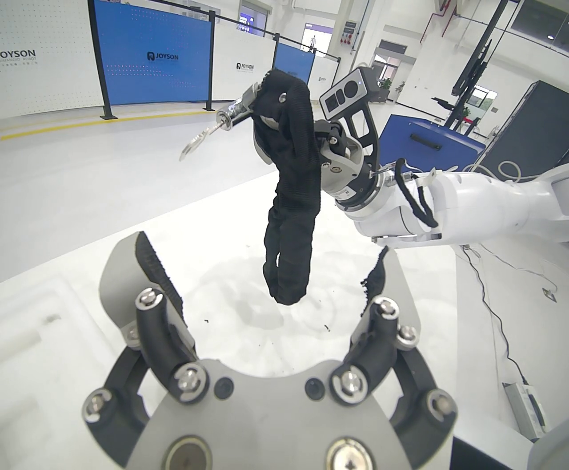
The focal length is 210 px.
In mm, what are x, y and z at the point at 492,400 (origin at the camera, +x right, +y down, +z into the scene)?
(1043, 765, 879)

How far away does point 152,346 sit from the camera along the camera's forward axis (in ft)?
0.218

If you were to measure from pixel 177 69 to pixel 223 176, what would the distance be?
190.4cm

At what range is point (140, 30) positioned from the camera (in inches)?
80.51

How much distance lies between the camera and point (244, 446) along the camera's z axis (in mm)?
47

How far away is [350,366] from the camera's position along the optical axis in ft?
0.203

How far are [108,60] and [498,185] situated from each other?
3149 mm

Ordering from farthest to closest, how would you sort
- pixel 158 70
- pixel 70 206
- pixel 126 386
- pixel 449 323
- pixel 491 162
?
pixel 491 162 > pixel 158 70 > pixel 70 206 > pixel 449 323 > pixel 126 386

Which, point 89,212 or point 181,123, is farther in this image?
point 181,123

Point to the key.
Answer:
(194, 142)

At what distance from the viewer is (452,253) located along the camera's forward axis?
22.67 inches

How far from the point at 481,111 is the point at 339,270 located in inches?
248.17

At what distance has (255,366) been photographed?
0.270 metres

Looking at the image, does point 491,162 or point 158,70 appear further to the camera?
point 491,162

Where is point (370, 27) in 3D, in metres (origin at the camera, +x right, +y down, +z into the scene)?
(1.930, -4.108, 3.837)

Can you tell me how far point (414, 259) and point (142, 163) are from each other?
199.9 centimetres

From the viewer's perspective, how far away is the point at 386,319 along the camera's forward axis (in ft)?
0.256

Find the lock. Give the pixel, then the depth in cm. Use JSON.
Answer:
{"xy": [238, 111], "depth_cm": 18.1}

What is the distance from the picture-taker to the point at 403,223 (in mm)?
288
